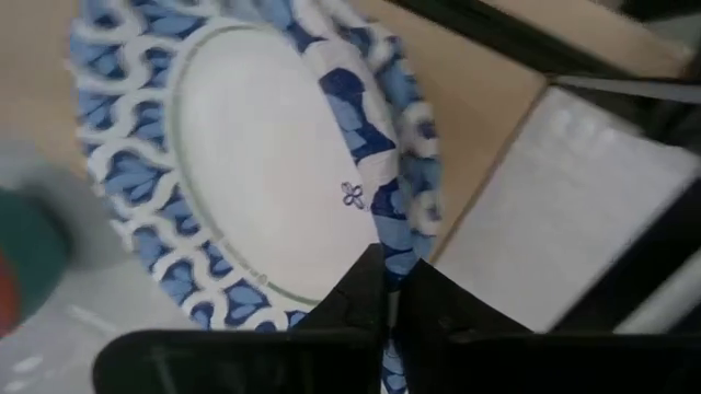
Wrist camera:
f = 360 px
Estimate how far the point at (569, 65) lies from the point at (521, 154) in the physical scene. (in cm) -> 5.4cm
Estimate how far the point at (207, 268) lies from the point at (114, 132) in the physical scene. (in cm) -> 8.6cm
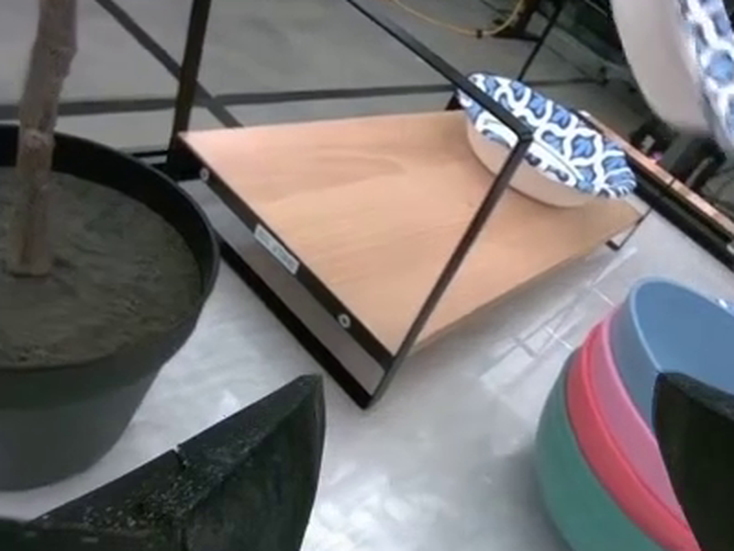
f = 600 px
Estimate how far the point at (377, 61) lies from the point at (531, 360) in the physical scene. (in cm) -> 205.6cm
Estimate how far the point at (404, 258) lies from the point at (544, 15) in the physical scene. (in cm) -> 309.1cm
